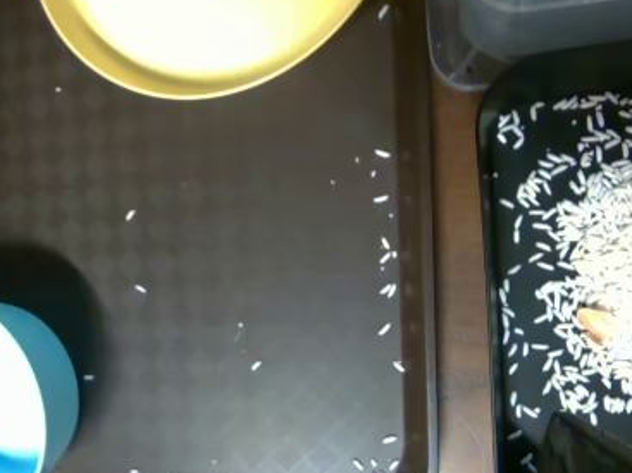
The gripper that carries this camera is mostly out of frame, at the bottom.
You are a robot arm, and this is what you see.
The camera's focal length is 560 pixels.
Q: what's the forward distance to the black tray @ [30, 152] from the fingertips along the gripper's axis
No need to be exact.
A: 9 in
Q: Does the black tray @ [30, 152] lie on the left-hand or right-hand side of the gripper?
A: Left
